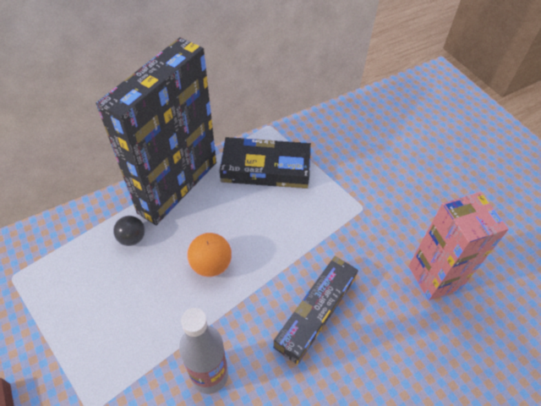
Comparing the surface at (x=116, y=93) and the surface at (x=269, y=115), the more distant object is the surface at (x=269, y=115).
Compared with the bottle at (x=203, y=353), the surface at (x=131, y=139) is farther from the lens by 11.2 centimeters.
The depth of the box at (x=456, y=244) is 71.5 centimeters.
